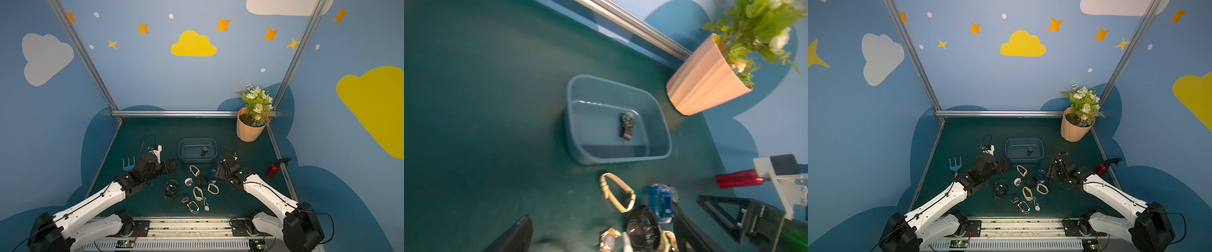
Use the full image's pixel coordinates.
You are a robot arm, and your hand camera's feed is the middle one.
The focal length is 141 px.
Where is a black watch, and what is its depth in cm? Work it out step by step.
Position in the image: (627, 126)
Edge pixels: (627, 112), (627, 140)
Size in the image = 140 - 112 = 28 px
True size ≈ 7.2 cm
Depth = focal length × true size / size in the image = 141 × 7.2 / 28 = 36.3 cm
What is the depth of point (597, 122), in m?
0.317
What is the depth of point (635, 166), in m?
0.331
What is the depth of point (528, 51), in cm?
29.8
